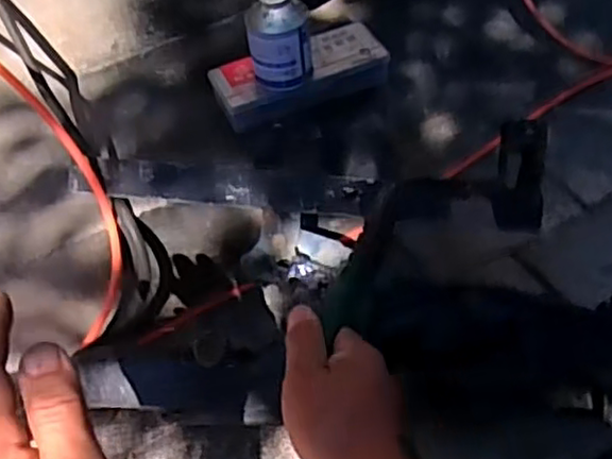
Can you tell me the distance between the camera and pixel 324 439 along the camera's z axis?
17.53 inches

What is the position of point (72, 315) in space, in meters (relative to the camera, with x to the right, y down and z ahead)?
(-0.247, 0.091, 0.755)

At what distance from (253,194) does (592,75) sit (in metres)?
0.625

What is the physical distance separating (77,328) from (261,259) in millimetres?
243

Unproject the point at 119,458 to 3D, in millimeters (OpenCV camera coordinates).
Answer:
(-189, 233, 724)

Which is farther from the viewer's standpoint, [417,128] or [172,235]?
[417,128]

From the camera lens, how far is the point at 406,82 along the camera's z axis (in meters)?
1.090

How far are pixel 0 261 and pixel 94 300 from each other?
0.121 metres

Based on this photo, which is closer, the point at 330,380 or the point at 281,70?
the point at 330,380

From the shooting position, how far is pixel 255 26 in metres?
0.725

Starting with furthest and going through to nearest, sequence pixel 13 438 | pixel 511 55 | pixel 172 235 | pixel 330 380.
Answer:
pixel 511 55
pixel 172 235
pixel 330 380
pixel 13 438

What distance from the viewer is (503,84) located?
1.075 meters

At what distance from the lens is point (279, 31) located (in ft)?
2.335

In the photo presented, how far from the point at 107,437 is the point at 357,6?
2.700 ft

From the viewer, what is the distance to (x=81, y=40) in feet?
2.733

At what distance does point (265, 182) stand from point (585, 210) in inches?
17.53

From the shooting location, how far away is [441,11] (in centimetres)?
118.4

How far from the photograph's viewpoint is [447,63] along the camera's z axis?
1112mm

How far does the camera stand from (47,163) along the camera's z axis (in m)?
0.761

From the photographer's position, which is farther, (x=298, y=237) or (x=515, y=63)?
(x=515, y=63)

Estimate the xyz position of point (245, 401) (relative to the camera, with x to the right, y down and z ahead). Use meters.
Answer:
(-0.054, 0.154, 0.641)

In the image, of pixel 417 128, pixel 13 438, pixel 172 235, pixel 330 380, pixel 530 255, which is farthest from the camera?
pixel 417 128

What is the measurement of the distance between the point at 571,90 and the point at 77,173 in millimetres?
700
